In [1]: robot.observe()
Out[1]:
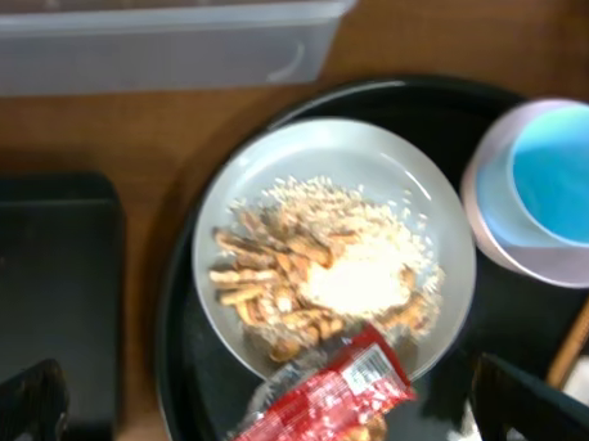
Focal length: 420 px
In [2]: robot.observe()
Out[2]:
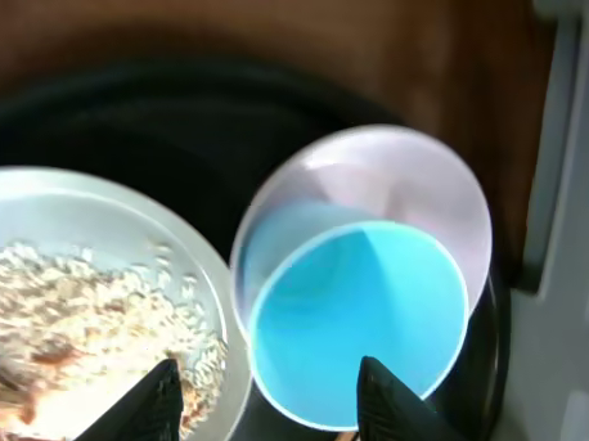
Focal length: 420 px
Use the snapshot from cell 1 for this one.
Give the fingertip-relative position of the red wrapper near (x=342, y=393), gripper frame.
right: 4.1 cm, then down: 11.6 cm, then forward: 10.3 cm
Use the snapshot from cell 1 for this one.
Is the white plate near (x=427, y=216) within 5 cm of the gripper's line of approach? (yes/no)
no
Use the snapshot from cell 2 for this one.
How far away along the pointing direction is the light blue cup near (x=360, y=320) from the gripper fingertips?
7.9 cm
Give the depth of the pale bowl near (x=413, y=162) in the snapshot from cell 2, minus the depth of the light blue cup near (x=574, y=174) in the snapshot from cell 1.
-8.2 cm
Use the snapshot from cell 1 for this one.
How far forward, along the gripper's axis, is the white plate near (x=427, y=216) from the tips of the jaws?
20.3 cm
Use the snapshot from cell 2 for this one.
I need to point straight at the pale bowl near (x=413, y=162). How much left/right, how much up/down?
right: 6.1 cm, then up: 2.0 cm
